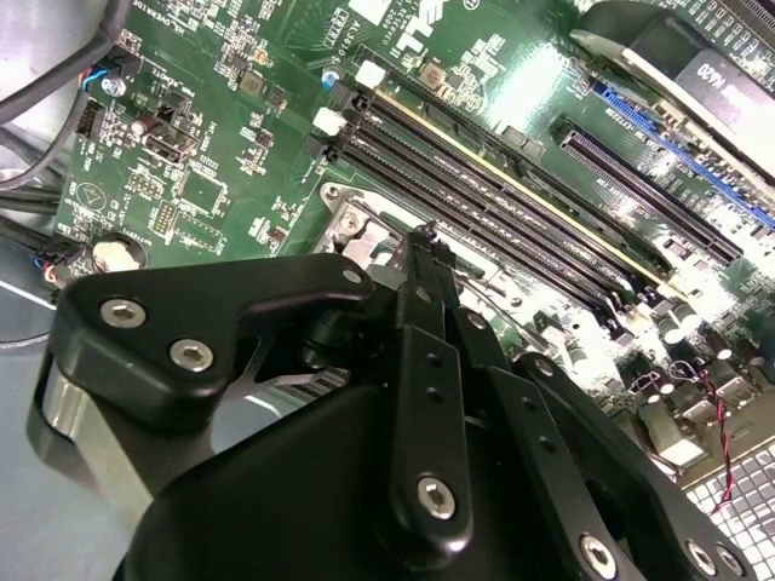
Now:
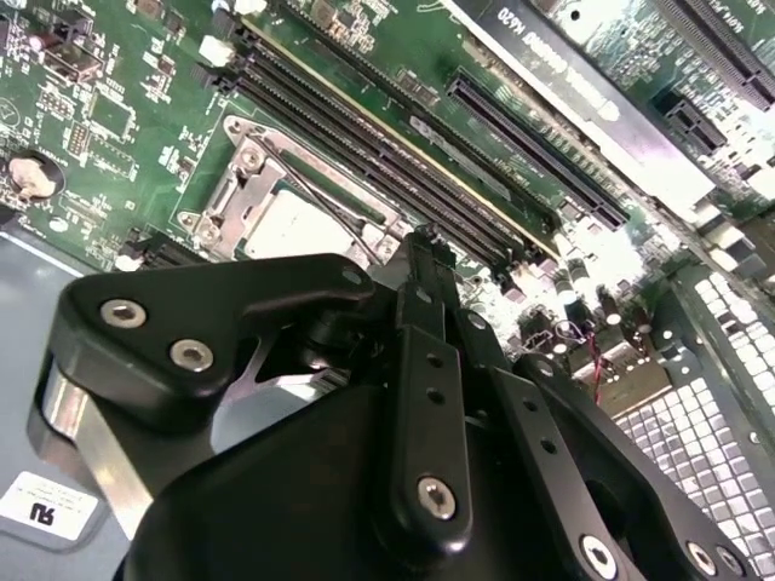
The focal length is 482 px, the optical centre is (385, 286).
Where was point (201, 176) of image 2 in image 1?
[292, 244]
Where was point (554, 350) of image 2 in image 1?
[660, 391]
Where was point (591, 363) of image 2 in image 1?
[703, 401]
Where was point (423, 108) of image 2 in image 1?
[529, 160]
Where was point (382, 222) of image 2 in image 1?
[480, 276]
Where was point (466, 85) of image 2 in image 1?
[581, 135]
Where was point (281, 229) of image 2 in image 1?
hidden
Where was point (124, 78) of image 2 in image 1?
[218, 154]
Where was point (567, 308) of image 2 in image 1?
[669, 346]
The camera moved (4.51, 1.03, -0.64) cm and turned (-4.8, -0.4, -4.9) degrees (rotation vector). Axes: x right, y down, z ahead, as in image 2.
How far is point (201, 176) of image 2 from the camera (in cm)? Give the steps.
In image 1: (292, 244)
Lens distortion: small
Corrected for the turn = (292, 244) rotated by (4.8, 0.4, 4.9) degrees = (300, 195)
Shift in x = 300 − 201 = 99 px
Pixels from centre = 300 − 385 = -85 px
Depth = (focal length × move right − pixels from centre × move ahead) / shift = (482 × 4.51 − (-85) × (-0.64)) / 99 = (2173.82 − 54.4) / 99 = 2119.42 / 99 = 21.4 cm
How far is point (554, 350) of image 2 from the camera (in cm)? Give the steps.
In image 1: (660, 391)
Lens distortion: small
Corrected for the turn = (660, 391) rotated by (4.8, 0.4, 4.9) degrees = (652, 373)
Shift in x = 652 − 554 = 98 px
Pixels from centre = 652 − 385 = 267 px
Depth = (focal length × move right − pixels from centre × move ahead) / shift = (482 × 4.51 − 267 × (-0.64)) / 98 = (2173.82 − (-170.88)) / 98 = 2344.7 / 98 = 23.9 cm
